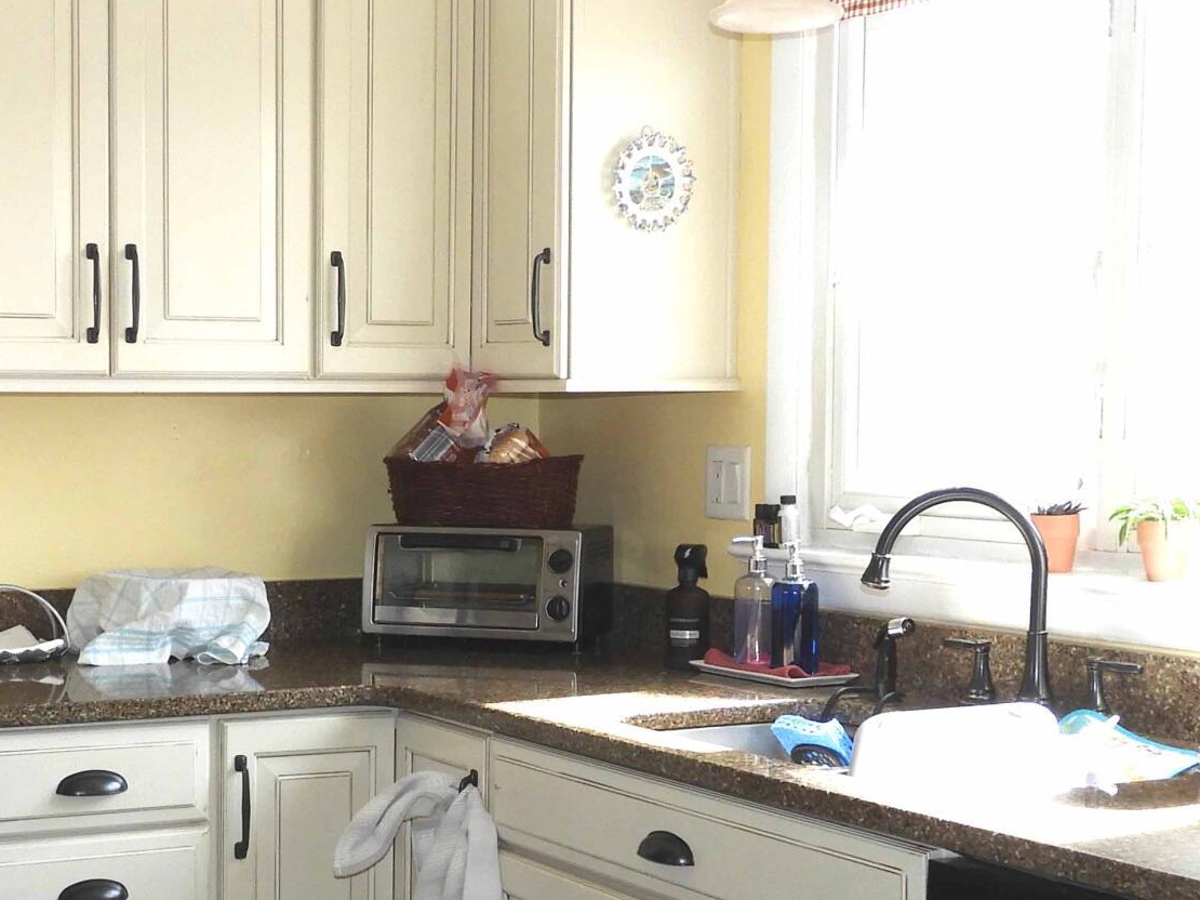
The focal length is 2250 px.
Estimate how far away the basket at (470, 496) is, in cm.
390.0
